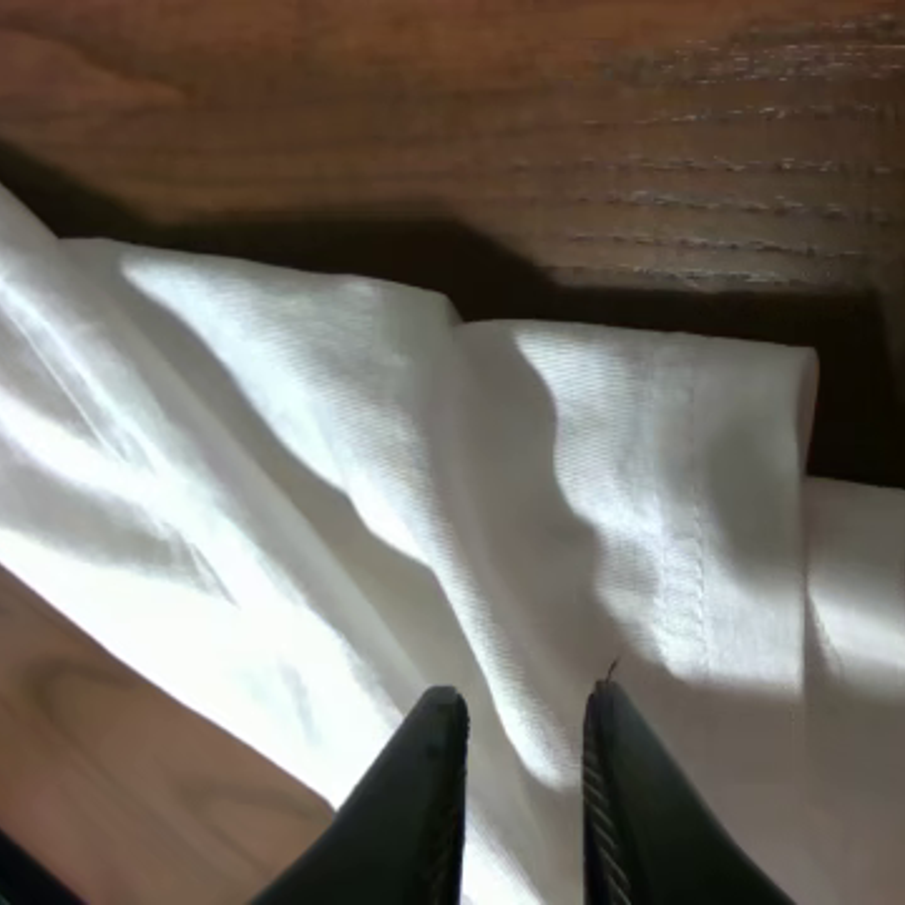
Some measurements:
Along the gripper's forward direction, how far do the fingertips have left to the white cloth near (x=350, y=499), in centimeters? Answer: 5.7
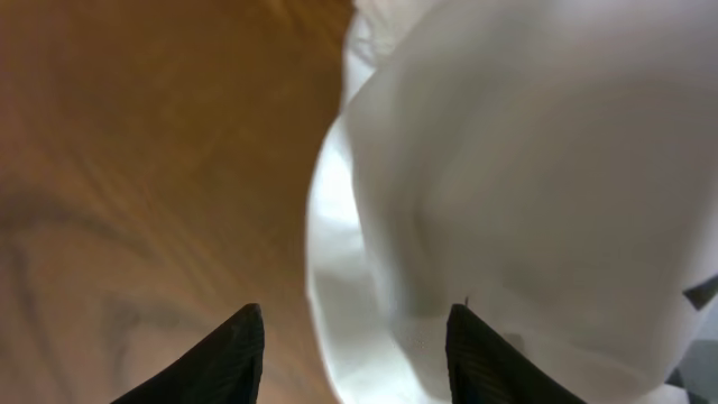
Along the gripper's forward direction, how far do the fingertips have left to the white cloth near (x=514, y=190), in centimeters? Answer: 17.0
